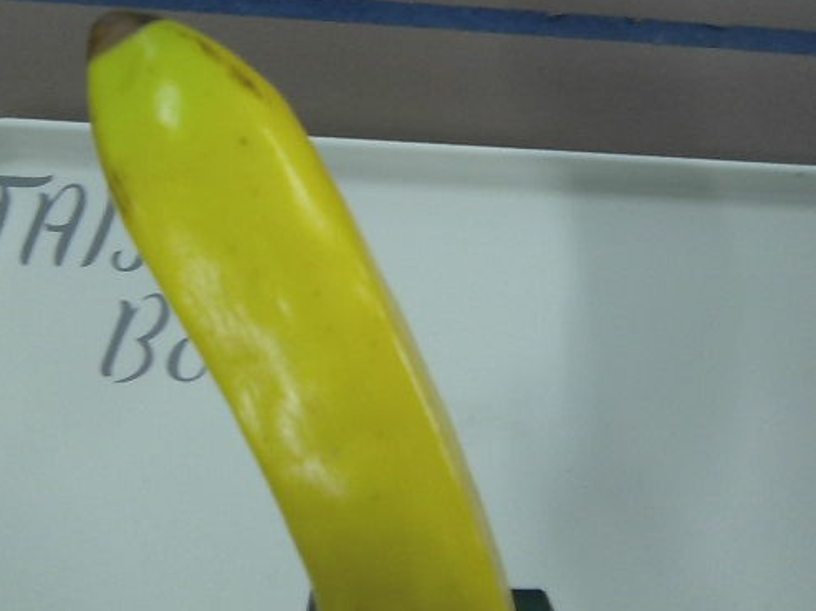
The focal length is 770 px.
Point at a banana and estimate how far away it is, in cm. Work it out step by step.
Position in the image: (237, 219)
Edge pixels: (207, 364), (381, 276)
Apparent size = √((381 - 207)² + (364 - 276)²) = 195 px
Real size ≈ 3.6 cm
Depth = focal length · real size / apparent size = 770 · 3.6 / 195 = 14.2 cm
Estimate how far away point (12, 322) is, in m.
0.26
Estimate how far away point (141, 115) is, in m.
0.14
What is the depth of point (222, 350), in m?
0.14
